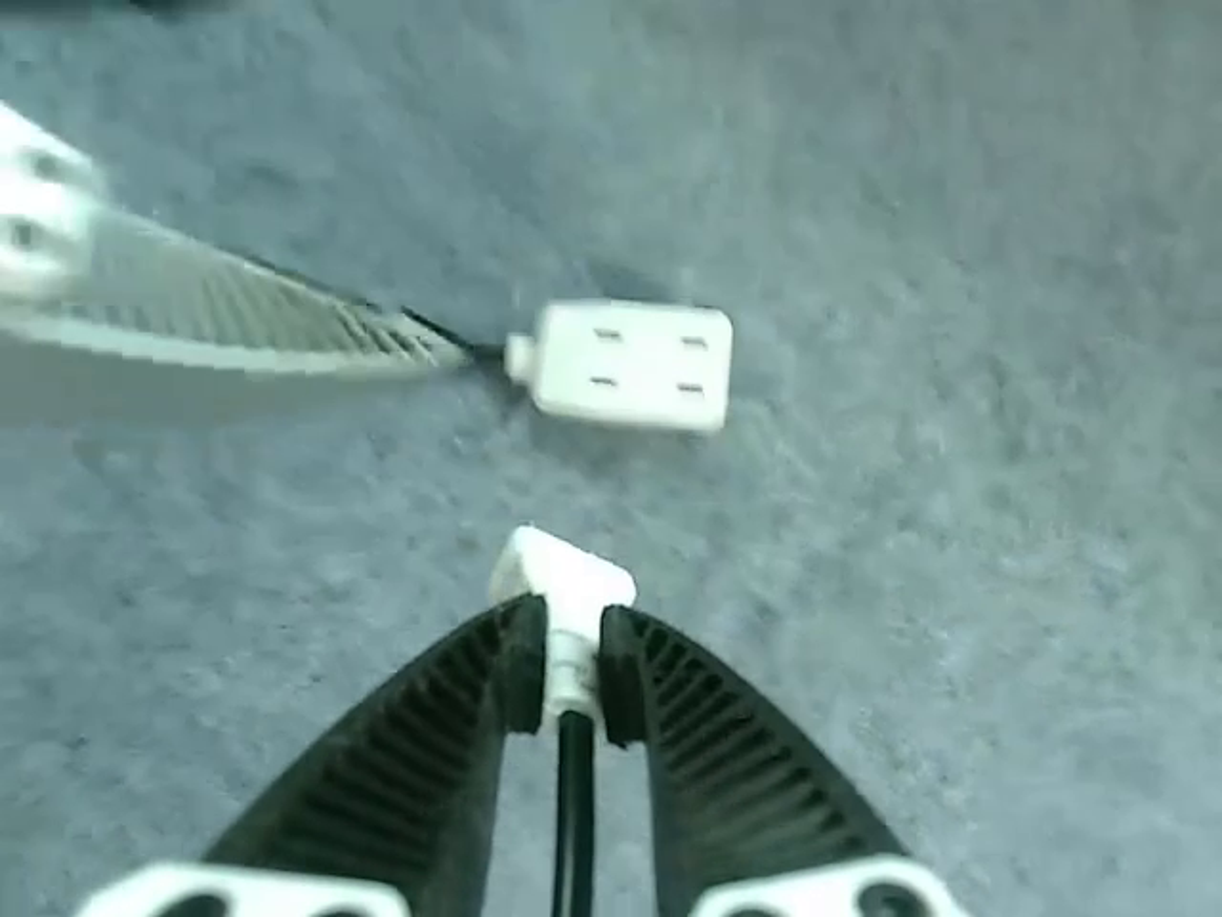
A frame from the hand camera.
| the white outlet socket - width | 1.2 inches. |
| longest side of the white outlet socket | 2.2 inches. |
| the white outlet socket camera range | 8.4 inches. |
